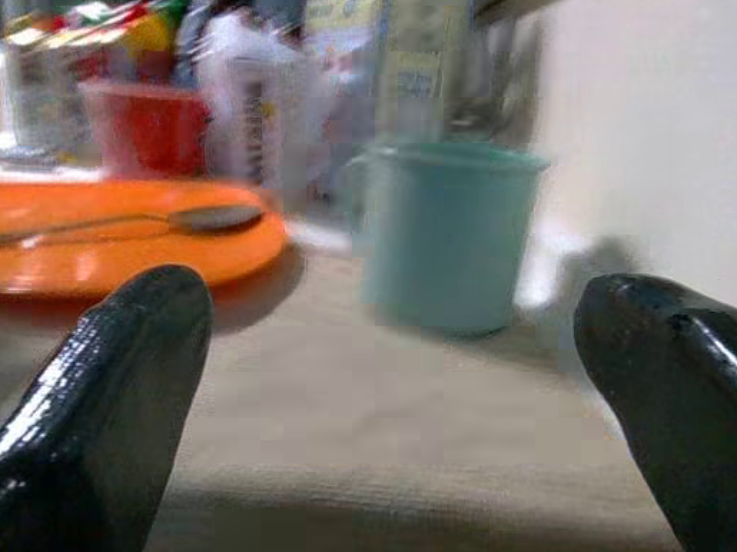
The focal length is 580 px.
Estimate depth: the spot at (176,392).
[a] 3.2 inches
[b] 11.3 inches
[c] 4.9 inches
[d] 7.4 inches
[a] 3.2 inches
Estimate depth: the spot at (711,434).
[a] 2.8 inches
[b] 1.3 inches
[a] 2.8 inches
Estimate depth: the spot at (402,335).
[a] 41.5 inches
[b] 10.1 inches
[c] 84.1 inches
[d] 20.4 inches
[b] 10.1 inches
